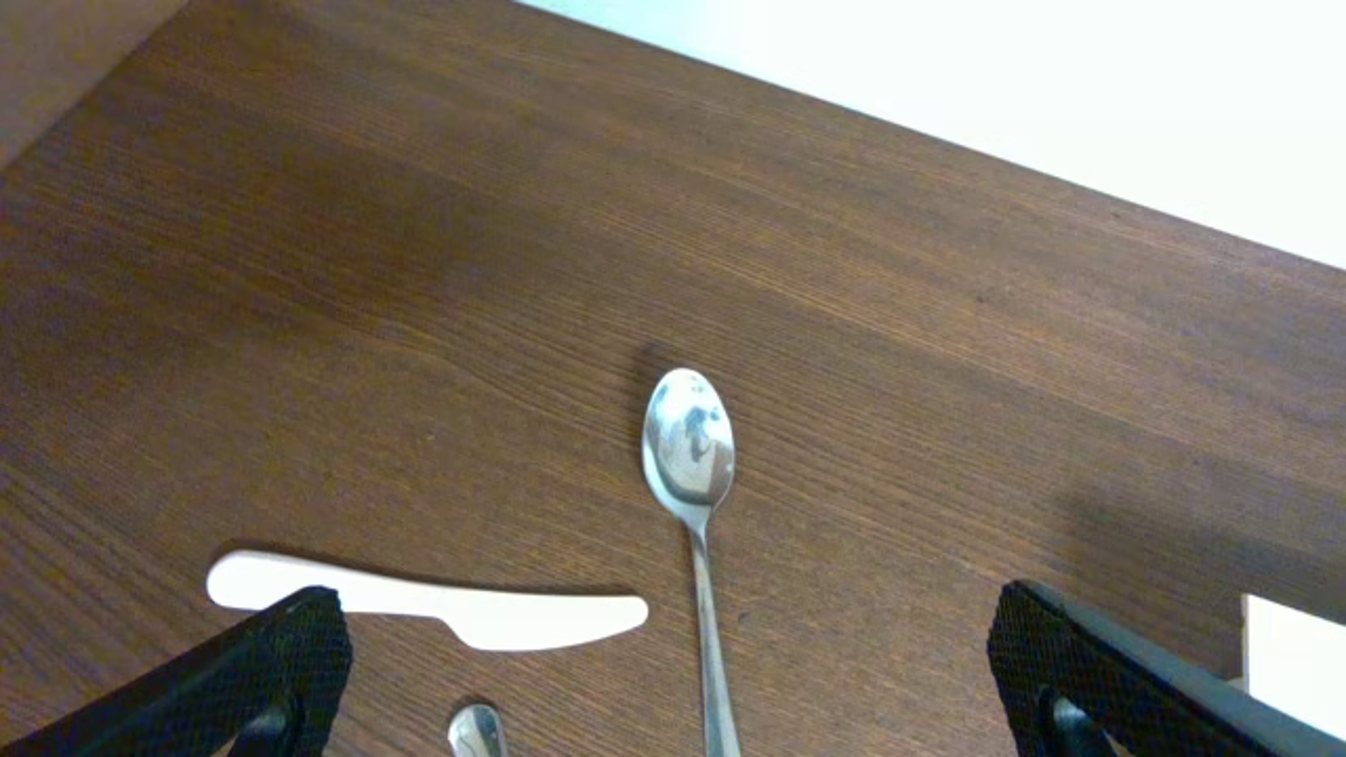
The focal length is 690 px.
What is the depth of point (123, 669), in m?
0.258
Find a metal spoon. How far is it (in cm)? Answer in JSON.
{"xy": [688, 438], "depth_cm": 29.6}
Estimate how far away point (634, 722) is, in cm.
26.3
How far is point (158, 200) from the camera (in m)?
0.354
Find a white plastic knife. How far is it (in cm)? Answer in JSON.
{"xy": [501, 621], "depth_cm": 27.4}
